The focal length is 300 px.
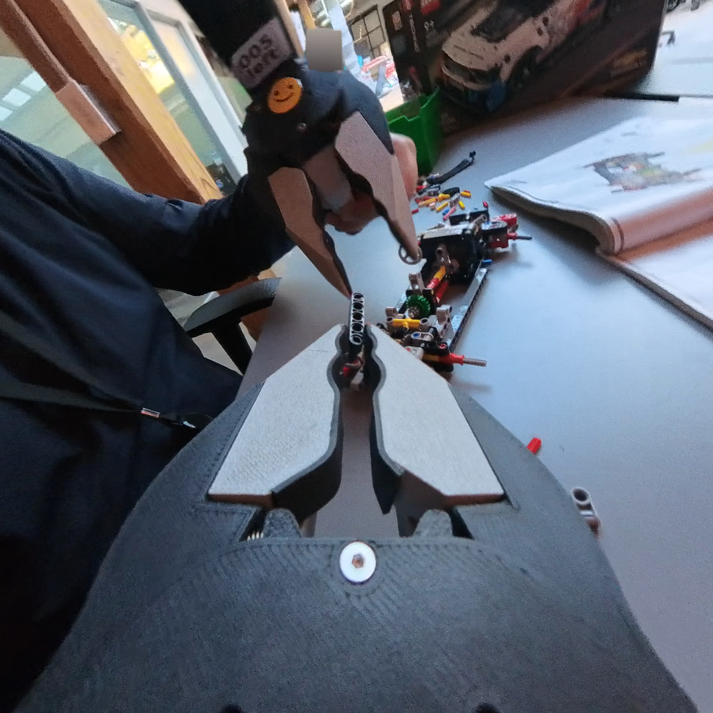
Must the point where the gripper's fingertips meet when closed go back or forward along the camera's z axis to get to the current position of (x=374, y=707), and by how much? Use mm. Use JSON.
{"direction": "back", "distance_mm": 116}

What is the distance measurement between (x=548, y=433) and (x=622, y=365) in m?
0.06

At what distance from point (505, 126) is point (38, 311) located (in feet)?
2.59

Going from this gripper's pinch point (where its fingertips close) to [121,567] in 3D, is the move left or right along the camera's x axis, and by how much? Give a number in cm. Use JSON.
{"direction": "left", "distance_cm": 4.1}

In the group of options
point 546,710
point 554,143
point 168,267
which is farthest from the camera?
point 554,143

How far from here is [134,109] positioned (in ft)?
2.65

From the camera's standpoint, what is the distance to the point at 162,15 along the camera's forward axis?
136.17 inches

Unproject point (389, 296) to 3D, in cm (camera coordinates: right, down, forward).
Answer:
(3.7, -6.7, 33.3)

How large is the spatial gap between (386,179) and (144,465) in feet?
1.03

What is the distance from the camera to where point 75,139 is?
291.8 centimetres

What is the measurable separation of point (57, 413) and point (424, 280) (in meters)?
0.34

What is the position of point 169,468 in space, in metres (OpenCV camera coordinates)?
(-0.043, 0.026, 0.069)

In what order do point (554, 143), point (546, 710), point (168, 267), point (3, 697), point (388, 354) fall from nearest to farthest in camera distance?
1. point (546, 710)
2. point (388, 354)
3. point (3, 697)
4. point (168, 267)
5. point (554, 143)

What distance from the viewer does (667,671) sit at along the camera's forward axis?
0.138 feet

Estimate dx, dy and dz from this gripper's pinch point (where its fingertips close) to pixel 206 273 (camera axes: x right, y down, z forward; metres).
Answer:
(-0.212, -0.104, 0.271)

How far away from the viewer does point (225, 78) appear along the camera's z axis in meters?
4.71

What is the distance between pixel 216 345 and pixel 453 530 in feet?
4.06

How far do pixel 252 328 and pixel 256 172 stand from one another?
43.93 inches

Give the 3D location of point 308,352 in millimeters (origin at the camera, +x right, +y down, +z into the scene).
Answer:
(-18, -1, 112)

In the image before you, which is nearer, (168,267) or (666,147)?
(666,147)

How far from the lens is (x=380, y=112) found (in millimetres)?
185

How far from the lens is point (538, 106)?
1.990ft

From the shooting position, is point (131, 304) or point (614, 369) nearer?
point (614, 369)

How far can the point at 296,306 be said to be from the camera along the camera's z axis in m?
0.41

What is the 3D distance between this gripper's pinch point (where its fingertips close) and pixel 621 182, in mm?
300

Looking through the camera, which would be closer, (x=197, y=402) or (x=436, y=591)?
(x=436, y=591)

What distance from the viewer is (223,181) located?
427.6cm
